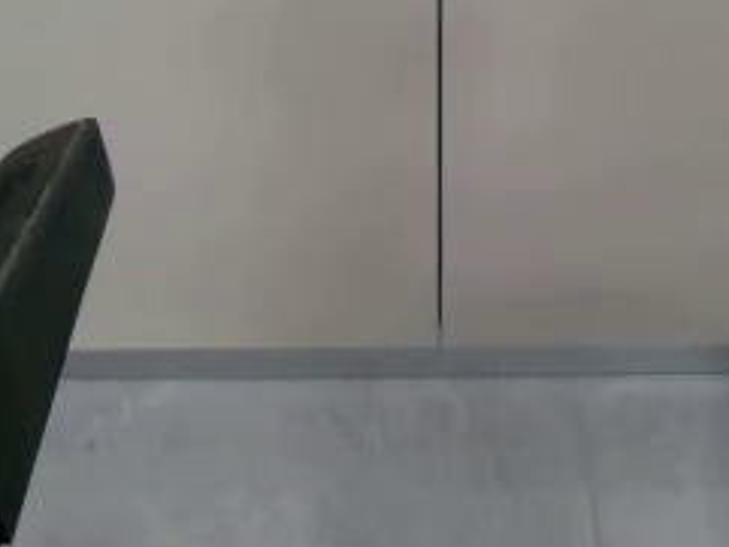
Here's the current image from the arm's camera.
Pixel column 527, row 49 and pixel column 297, row 403: which is further from the camera?
a: pixel column 297, row 403 b: pixel column 527, row 49
a
Pixel column 261, row 469 closer than 40 centimeters to the lens?
a: Yes b: No
b
Find out if pixel column 322, row 500 is farther than 55 centimeters from the camera
a: Yes b: No
a
Which of pixel column 310, row 13 and pixel column 170, row 475 is the camera farther from?
a: pixel column 170, row 475 b: pixel column 310, row 13
a
What depth does the camera see pixel column 304, row 176 at?
a: 25.1 centimeters b: 39.9 centimeters c: 15.7 centimeters d: 63.6 centimeters
d
Tell me the distance between pixel column 304, row 176 and pixel column 297, row 403.
a: 28.2 centimeters b: 43.1 centimeters c: 18.5 centimeters d: 65.6 centimeters
a
Can you estimate how far pixel column 170, row 475 is from pixel column 322, row 500?
a: 12.6 centimeters b: 6.0 centimeters
a
